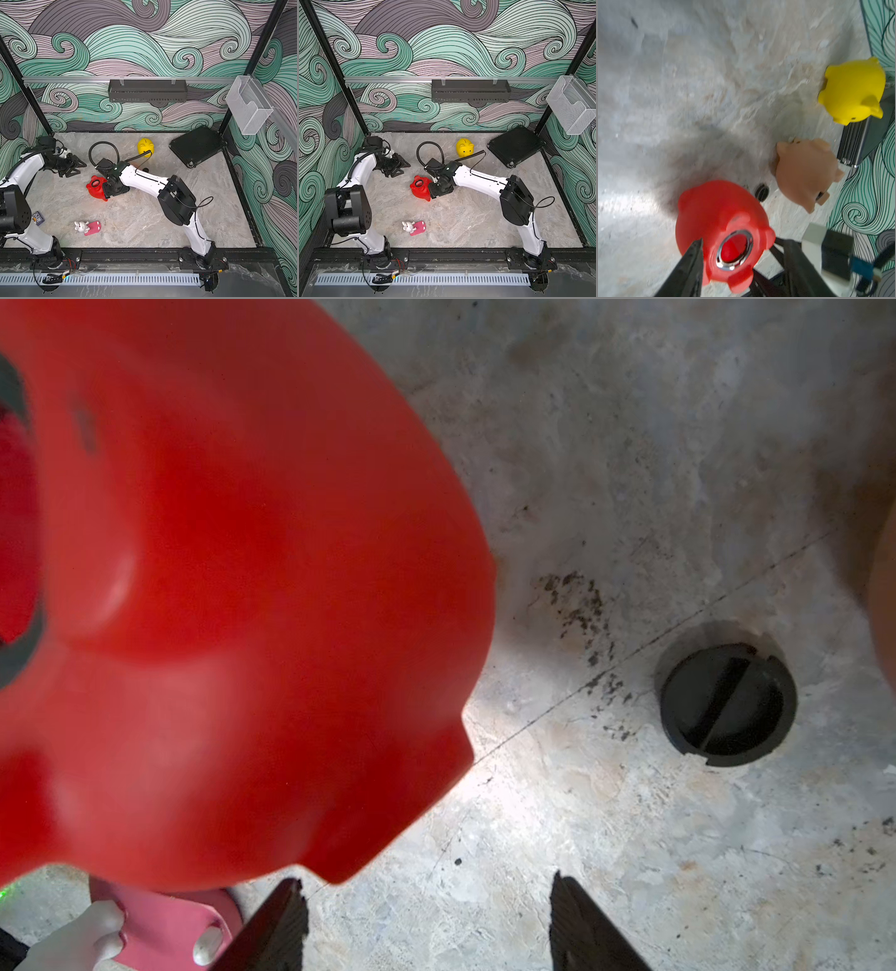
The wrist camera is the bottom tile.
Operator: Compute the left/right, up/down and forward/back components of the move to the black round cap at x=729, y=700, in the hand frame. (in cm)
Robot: Looks like 9.3 centimetres right, 2.1 centimetres up and 4.7 centimetres forward.
